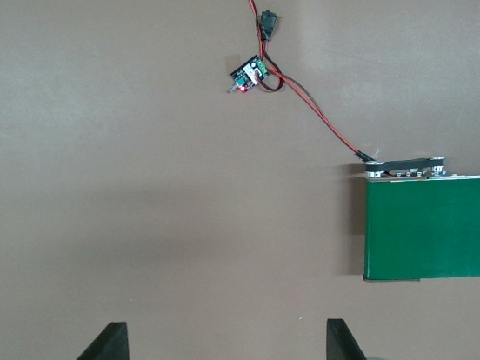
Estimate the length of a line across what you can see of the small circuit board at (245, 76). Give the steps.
Physical size ≈ 6.3 cm
Edge pixels: (228, 90), (263, 64)
Size in pixels = √((263 - 228)² + (90 - 64)²) = 44 px
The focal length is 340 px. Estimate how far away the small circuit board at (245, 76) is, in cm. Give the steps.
Depth = focal length · physical size / size in pixels = 340 · 6.3 / 44 = 48.7 cm
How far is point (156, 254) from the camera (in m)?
0.583
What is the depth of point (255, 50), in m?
0.506
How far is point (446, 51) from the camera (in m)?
0.495
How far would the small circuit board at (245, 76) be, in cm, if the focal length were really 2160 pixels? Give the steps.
Depth = focal length · physical size / size in pixels = 2160 · 6.3 / 44 = 309.3 cm
